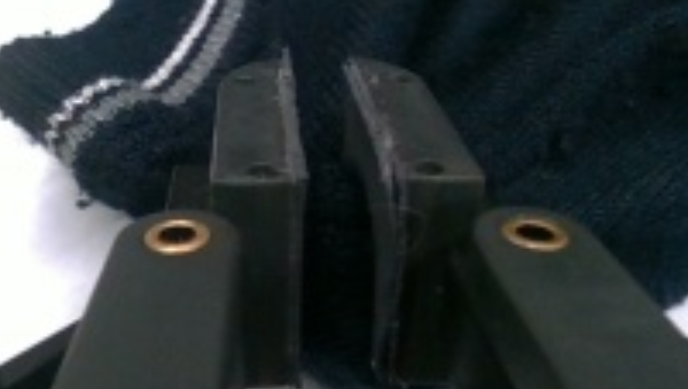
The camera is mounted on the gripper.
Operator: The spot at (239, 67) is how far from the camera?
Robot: 12.2cm.
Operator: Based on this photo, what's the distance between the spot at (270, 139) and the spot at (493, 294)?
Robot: 3.4cm.
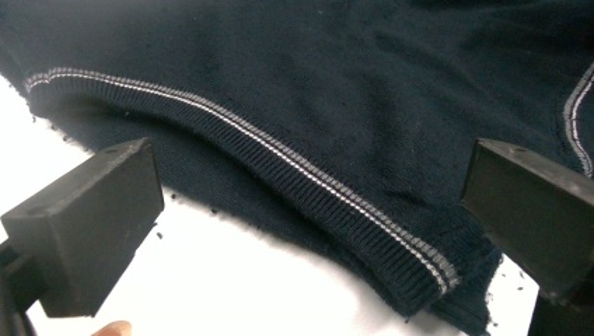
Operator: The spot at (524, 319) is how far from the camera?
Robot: 11.9cm.
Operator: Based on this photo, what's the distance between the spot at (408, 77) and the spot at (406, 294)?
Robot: 14.2cm.
